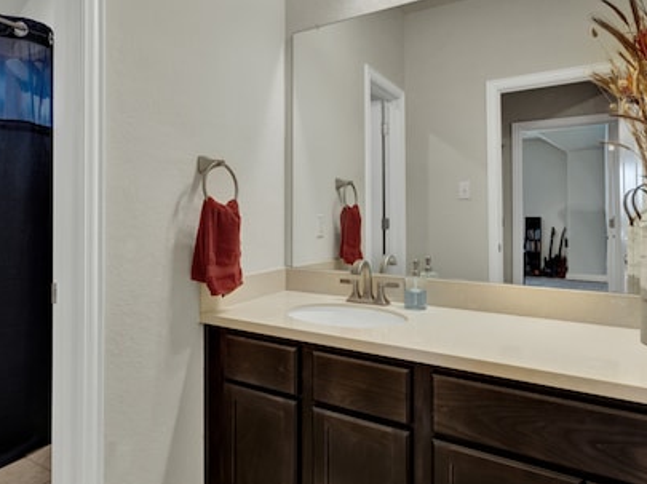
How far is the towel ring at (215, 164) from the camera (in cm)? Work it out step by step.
Endpoints: (206, 156), (206, 198)
Physical size ~ 15.1 cm
Size in pixels = 198 - 156 = 42 px
Focal length ~ 430 px
Depth = focal length * physical size / size in pixels = 430 * 15.1 / 42 = 154.6 cm
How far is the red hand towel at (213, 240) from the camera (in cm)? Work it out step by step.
Endpoints: (212, 196), (211, 295)
Physical size ~ 34.1 cm
Size in pixels = sqrt((212 - 211)**2 + (295 - 196)**2) = 99 px
Depth = focal length * physical size / size in pixels = 430 * 34.1 / 99 = 148.1 cm
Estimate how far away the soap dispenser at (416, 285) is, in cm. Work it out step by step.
Endpoints: (415, 260), (415, 310)
Physical size ~ 18.3 cm
Size in pixels = 310 - 260 = 50 px
Depth = focal length * physical size / size in pixels = 430 * 18.3 / 50 = 157.4 cm
